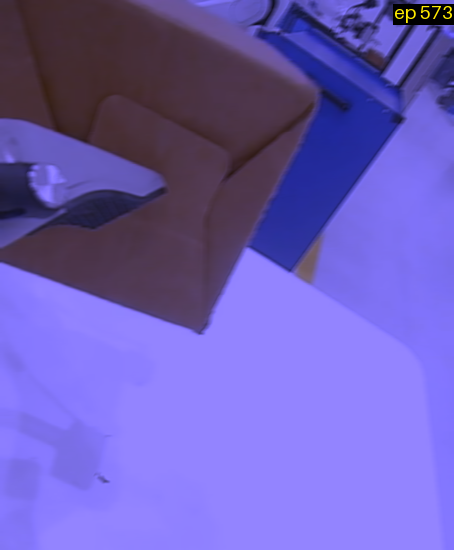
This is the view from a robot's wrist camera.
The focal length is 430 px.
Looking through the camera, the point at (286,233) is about 144.8 cm away.
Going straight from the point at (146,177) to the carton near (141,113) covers 2.2 cm.
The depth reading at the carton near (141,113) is 13.2 cm.
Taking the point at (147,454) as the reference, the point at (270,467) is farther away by 5.6 cm.
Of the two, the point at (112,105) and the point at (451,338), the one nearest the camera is the point at (112,105).
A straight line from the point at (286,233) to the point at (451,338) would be 164.1 cm long.
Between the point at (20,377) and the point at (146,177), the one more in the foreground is the point at (146,177).
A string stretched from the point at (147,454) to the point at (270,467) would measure 13.5 cm.
